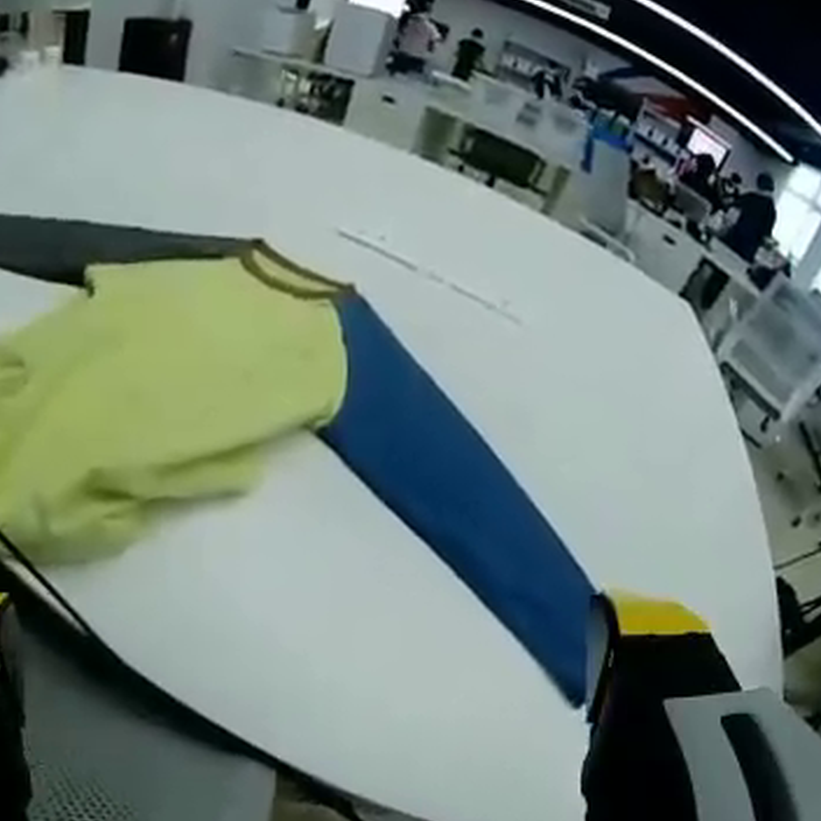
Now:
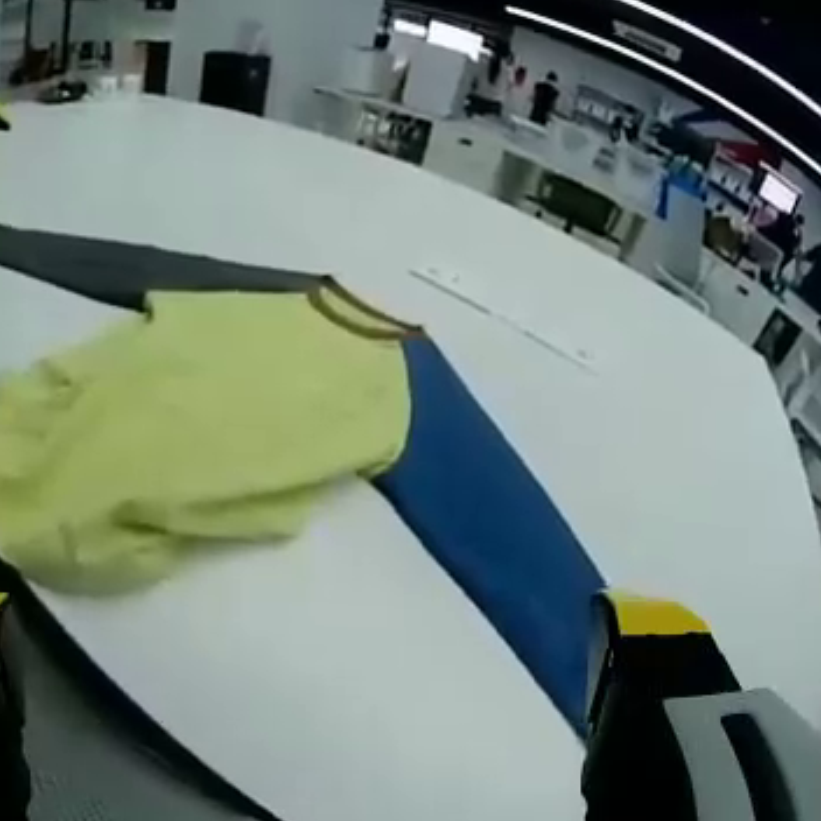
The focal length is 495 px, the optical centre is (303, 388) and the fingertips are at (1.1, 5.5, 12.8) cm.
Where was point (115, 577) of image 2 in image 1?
[88, 544]
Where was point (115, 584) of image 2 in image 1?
[88, 550]
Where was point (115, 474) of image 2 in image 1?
[75, 447]
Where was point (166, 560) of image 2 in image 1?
[134, 524]
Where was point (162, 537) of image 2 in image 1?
[128, 502]
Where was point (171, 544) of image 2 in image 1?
[137, 508]
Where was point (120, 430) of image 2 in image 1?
[74, 404]
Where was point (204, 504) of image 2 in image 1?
[164, 468]
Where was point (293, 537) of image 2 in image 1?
[249, 492]
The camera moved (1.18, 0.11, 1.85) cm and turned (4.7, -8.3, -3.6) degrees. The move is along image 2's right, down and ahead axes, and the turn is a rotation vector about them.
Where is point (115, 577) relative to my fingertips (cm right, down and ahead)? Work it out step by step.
Match in image 1: (88, 544)
Lens distortion: too large to triangulate
Depth by eye ~ 24.8 cm
Right of the camera ~ -10.5 cm
Down from the camera ~ 10.6 cm
From the fingertips = (right, down, depth) - fingertips = (-10.5, 10.6, 24.8) - (1.1, 5.5, 12.8) = (-11.6, 5.1, 12.0) cm
Between the fingers? no
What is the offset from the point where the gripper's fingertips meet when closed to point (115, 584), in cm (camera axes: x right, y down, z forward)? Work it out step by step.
Match in image 1: (88, 550)
Lens distortion: too large to triangulate
Depth by eye ~ 25.0 cm
Right of the camera ~ -10.7 cm
Down from the camera ~ 11.1 cm
From the fingertips = (right, down, depth) - fingertips = (-10.7, 11.1, 25.0) - (1.1, 5.5, 12.8) = (-11.8, 5.6, 12.2) cm
Between the fingers? no
